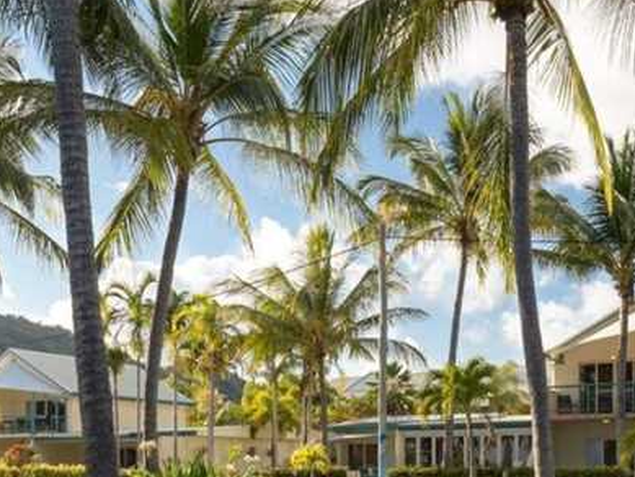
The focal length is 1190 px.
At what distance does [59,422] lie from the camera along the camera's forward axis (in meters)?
55.9

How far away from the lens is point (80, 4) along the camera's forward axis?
49.6ft

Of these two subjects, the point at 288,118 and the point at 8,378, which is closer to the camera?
the point at 288,118

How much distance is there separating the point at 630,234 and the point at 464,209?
4.71 meters

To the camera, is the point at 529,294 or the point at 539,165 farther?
the point at 539,165

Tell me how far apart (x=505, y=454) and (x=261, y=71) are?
87.0 ft

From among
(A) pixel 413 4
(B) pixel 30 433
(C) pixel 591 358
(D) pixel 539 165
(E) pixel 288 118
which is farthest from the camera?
(B) pixel 30 433

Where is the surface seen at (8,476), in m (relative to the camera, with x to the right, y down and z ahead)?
(-12.24, 9.40, 47.59)

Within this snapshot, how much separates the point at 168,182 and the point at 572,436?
2362 centimetres

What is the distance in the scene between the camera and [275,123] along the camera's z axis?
19.3 m

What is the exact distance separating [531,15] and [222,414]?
4927 cm

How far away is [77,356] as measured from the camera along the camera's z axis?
11.7m

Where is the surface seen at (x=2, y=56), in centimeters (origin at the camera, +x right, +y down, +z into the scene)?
(-555, -321, 2083)

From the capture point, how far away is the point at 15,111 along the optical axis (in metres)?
19.0

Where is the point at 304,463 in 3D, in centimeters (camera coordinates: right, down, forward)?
(-40, 688, 3689)

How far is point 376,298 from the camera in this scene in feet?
133

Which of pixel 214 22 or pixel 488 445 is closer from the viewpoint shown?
pixel 214 22

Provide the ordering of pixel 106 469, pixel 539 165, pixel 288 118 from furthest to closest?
1. pixel 539 165
2. pixel 288 118
3. pixel 106 469

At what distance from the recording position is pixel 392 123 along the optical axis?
1514cm

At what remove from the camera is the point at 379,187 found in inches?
1355

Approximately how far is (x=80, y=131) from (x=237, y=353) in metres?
28.7

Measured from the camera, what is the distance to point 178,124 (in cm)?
1891

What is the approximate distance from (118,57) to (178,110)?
154 centimetres
